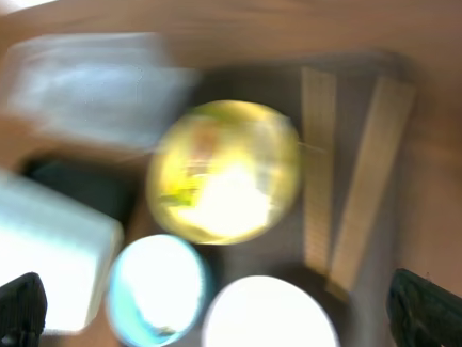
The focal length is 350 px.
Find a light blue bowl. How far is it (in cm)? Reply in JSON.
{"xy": [140, 334], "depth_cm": 39.8}
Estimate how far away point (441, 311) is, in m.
0.07
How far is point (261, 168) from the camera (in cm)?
41.2
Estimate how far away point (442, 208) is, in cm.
31.7
